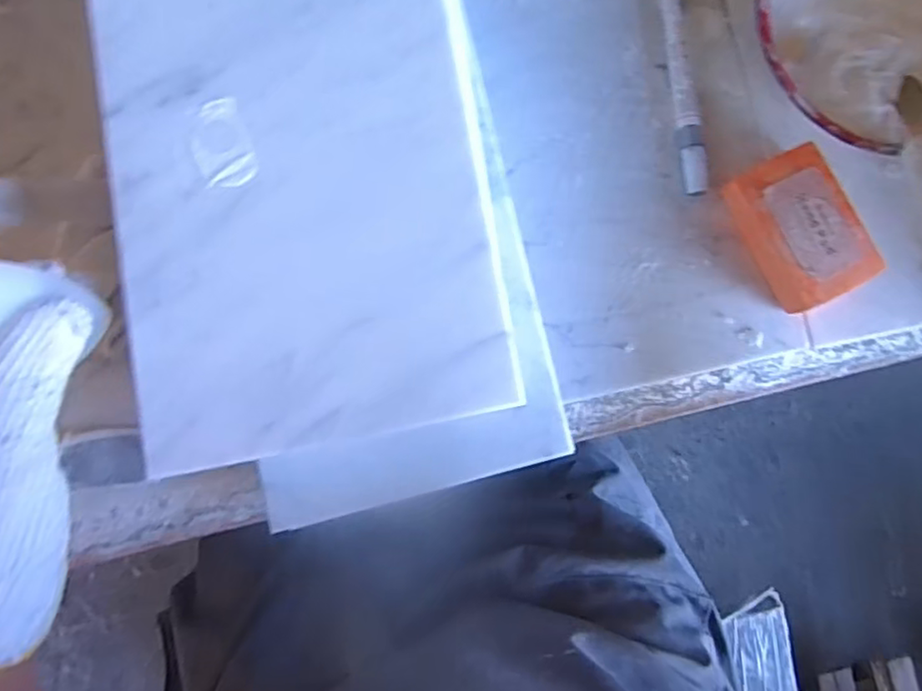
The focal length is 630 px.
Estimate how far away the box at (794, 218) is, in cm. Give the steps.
Edges: (761, 161), (840, 297)
True size ≈ 9.9 cm
Size in pixels = √((840 − 761)² + (297 − 161)²) = 157 px
Depth = focal length × true size ÷ size in pixels = 630 × 9.9 ÷ 157 = 39.7 cm
